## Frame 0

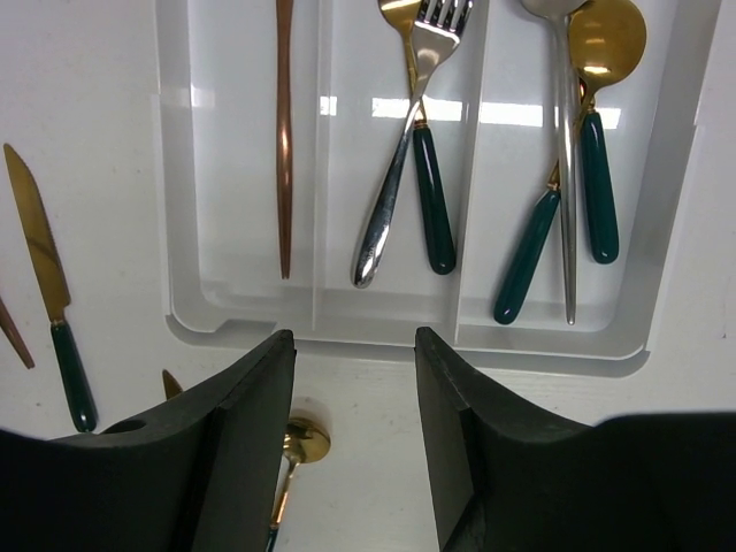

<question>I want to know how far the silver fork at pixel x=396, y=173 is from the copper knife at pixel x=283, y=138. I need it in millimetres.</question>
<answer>67 mm</answer>
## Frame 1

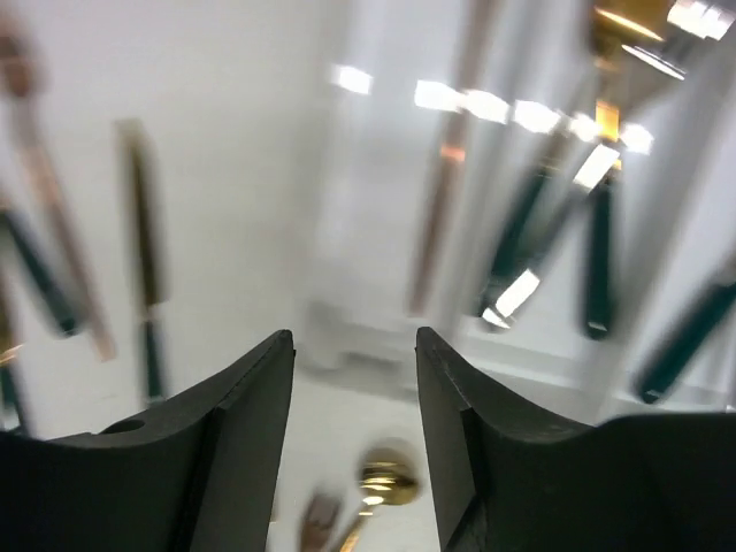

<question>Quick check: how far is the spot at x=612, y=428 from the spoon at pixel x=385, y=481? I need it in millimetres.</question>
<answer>287 mm</answer>
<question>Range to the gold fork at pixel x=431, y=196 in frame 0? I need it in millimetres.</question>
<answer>256 mm</answer>
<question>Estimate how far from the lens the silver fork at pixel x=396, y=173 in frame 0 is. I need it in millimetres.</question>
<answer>256 mm</answer>
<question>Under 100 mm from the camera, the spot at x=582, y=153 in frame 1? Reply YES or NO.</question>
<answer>NO</answer>
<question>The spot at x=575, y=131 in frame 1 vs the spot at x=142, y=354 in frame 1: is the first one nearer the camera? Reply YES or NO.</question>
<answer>YES</answer>
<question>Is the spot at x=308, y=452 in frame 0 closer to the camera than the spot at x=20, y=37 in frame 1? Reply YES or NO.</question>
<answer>NO</answer>
